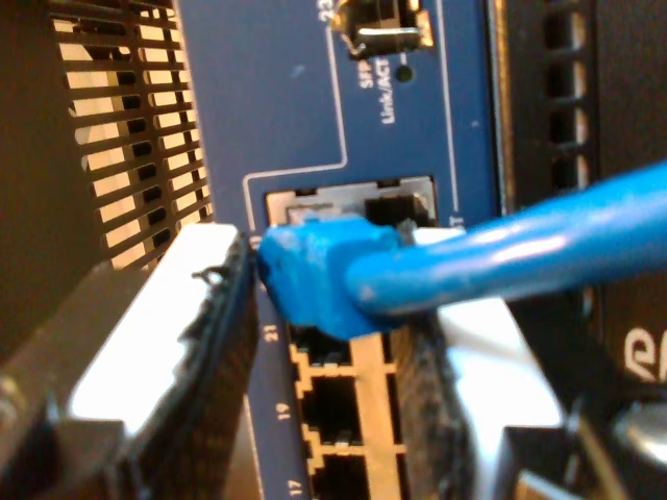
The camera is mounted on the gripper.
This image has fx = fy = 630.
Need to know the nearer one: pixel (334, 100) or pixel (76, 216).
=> Pixel (334, 100) is in front.
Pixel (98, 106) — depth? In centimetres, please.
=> I'd estimate 35.8 cm.
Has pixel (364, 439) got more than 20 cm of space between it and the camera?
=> No
